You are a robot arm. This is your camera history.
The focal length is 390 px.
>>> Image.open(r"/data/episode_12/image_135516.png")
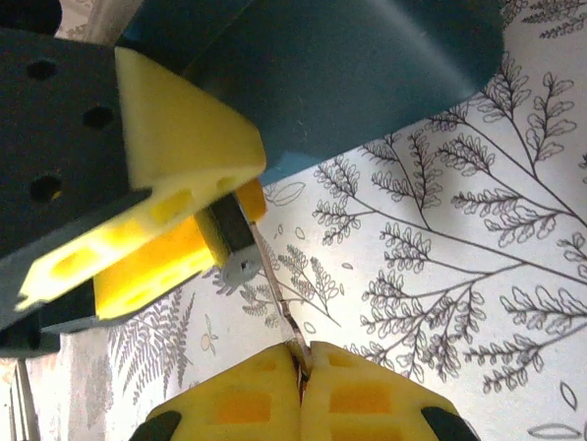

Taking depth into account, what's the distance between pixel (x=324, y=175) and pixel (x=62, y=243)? 9.8 cm
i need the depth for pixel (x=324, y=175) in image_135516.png 15.0 cm
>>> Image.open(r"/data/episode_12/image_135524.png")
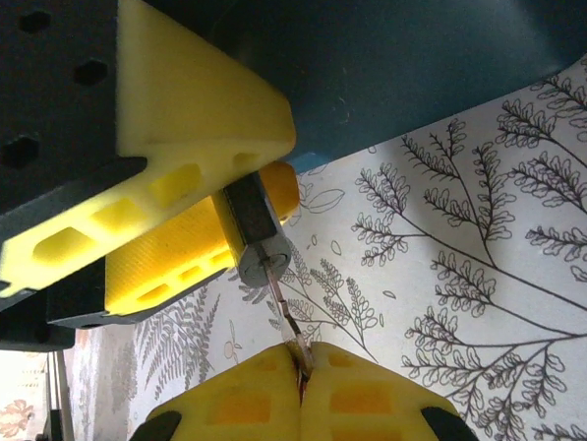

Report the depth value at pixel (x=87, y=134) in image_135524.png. 6.3 cm
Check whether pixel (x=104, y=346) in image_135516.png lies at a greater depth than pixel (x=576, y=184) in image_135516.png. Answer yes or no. yes
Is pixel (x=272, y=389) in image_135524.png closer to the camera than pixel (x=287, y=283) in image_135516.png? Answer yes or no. yes
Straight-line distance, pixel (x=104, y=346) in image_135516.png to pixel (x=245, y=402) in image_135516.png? 28.6 cm
